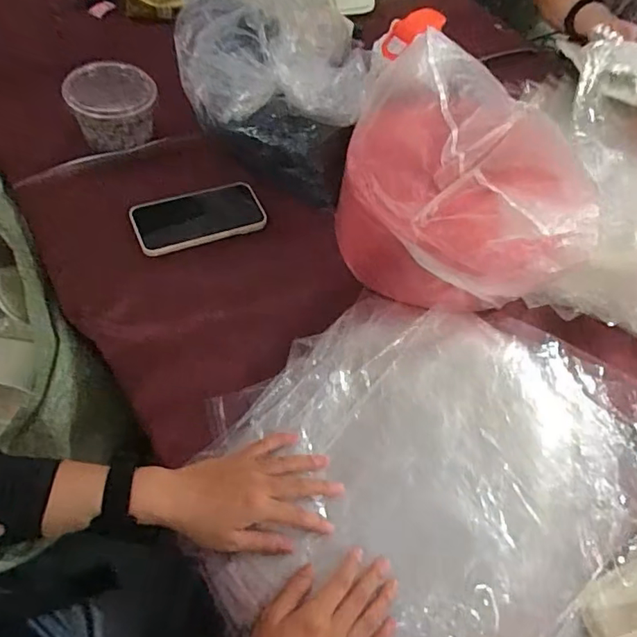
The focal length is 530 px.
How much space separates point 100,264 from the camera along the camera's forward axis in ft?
2.085

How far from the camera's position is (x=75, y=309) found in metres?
0.608

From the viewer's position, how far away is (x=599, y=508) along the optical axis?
0.522 meters

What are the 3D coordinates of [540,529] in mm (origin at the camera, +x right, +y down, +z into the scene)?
(213, 203, 510)

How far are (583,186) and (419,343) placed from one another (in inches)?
9.40

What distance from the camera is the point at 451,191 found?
560 millimetres

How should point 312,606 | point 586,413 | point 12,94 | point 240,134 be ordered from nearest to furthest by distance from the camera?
point 312,606
point 586,413
point 240,134
point 12,94

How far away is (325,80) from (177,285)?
296 mm

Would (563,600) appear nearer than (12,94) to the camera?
Yes

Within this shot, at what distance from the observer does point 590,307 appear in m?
0.659

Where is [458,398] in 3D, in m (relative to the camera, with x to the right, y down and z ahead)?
(0.150, 0.086, 0.570)

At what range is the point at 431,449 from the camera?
1.782 ft

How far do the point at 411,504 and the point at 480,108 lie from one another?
43.2 cm

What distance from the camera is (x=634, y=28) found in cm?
85.3

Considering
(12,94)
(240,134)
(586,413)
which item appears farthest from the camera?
(12,94)

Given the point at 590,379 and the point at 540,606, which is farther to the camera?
the point at 590,379

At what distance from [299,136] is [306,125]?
1.7 cm

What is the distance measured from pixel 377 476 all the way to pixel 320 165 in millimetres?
395

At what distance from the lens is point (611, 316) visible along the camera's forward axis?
651 millimetres

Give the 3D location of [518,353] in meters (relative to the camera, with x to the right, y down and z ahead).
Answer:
(0.228, 0.040, 0.606)

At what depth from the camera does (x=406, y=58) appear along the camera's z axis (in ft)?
1.953

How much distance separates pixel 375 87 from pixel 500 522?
1.597 feet

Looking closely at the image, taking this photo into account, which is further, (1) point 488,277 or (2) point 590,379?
(2) point 590,379
